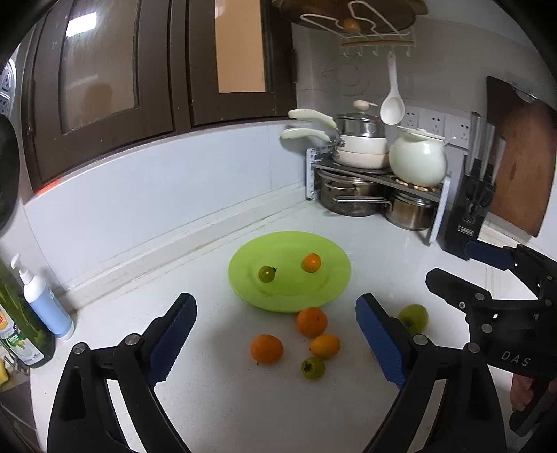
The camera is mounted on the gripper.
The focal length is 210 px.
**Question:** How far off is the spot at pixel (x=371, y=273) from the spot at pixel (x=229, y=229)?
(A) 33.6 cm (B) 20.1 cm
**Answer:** (A) 33.6 cm

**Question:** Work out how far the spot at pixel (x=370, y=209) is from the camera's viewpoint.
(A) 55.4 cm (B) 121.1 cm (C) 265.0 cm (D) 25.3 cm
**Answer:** (A) 55.4 cm

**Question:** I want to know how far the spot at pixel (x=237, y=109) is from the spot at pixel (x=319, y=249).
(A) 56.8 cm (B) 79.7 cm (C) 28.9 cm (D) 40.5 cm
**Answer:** (D) 40.5 cm

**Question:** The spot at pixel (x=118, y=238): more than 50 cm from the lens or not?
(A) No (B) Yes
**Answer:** (A) No

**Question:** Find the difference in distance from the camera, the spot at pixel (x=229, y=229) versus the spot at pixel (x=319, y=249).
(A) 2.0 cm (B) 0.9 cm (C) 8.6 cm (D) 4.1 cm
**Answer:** (C) 8.6 cm

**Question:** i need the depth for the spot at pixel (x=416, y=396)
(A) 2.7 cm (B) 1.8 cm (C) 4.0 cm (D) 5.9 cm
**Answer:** (C) 4.0 cm

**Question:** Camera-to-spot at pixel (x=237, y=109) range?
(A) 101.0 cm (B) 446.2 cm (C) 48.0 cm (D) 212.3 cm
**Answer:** (C) 48.0 cm

